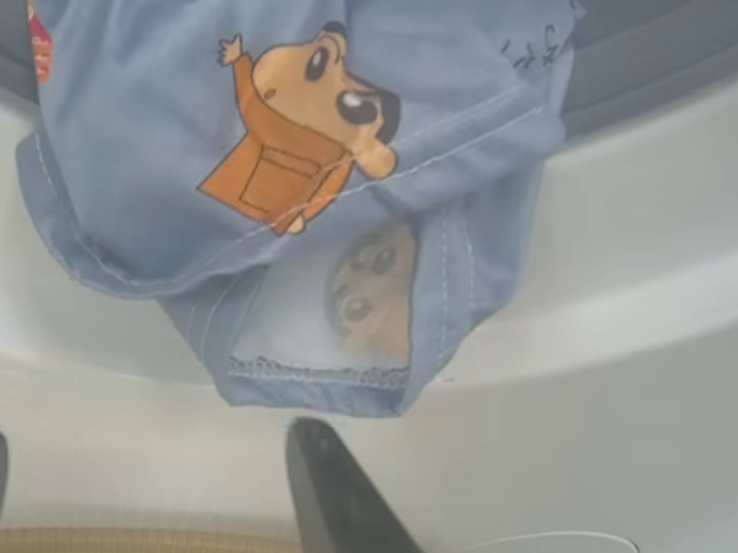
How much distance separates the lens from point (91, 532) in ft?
0.89

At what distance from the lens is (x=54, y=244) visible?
0.538ft

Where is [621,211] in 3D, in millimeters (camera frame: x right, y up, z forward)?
(71, 18, 235)

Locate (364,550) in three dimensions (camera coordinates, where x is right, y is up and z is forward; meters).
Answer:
(0.000, -0.030, 0.078)

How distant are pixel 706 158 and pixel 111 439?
0.680 ft

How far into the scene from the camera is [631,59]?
20.1cm

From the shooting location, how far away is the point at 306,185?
0.15 m

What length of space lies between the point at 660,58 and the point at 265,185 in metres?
0.11

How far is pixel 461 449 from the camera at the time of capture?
28.6 centimetres

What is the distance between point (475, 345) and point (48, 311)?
0.471ft

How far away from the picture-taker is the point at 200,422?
0.25 m

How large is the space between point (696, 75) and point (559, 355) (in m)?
0.09

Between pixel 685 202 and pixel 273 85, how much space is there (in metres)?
0.14

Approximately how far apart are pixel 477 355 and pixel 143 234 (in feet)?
0.45

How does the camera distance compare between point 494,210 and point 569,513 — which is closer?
point 494,210

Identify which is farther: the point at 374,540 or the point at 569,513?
the point at 569,513

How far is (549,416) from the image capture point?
276mm

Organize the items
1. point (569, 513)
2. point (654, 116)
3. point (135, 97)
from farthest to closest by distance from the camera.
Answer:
1. point (569, 513)
2. point (654, 116)
3. point (135, 97)

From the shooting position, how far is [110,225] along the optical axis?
156 mm

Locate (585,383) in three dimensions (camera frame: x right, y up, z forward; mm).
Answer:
(69, -36, 263)

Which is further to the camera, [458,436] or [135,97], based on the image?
[458,436]

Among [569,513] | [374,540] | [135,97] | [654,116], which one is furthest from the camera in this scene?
[569,513]

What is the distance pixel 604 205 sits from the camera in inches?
9.17
